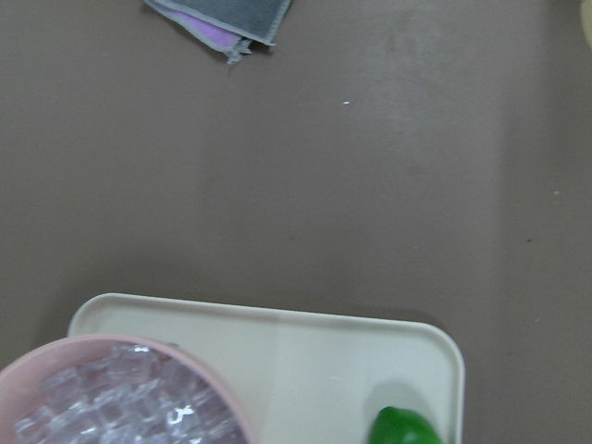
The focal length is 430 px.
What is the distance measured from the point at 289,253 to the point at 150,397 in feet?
0.472

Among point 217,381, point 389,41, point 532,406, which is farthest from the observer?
point 389,41

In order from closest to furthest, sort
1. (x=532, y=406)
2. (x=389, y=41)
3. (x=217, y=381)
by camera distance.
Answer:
1. (x=217, y=381)
2. (x=532, y=406)
3. (x=389, y=41)

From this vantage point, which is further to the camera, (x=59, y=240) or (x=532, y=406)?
(x=59, y=240)

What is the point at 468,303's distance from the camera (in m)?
0.331

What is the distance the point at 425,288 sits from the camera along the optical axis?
0.336 meters

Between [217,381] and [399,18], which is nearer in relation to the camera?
[217,381]

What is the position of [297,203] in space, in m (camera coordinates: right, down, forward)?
(0.000, -0.014, 0.354)

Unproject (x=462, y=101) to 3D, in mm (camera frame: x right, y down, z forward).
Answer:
(136, -98, 352)

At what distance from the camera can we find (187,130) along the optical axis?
37.1 centimetres

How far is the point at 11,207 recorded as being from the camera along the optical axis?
37.6 centimetres

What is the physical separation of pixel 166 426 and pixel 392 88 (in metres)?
0.307

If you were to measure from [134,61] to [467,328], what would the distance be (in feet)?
1.188

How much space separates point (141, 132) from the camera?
14.75 inches

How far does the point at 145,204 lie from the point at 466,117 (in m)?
0.278

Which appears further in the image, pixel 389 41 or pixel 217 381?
pixel 389 41

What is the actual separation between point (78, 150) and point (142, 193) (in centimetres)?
7.3

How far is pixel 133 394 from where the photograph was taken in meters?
0.289

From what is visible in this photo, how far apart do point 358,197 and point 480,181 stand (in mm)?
98

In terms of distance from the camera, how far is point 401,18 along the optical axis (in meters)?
0.367

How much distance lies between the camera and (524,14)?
1.173 feet

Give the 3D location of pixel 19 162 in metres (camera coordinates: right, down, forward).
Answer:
(-0.248, -0.052, 0.381)

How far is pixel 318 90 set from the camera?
14.37 inches
